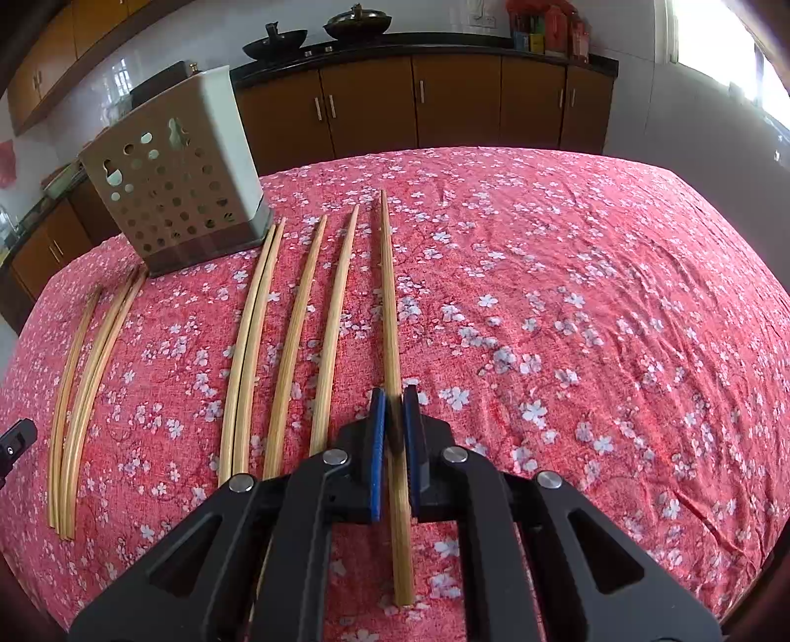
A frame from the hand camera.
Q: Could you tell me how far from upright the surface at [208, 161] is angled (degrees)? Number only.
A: 4
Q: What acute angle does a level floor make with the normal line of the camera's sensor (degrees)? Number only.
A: 51
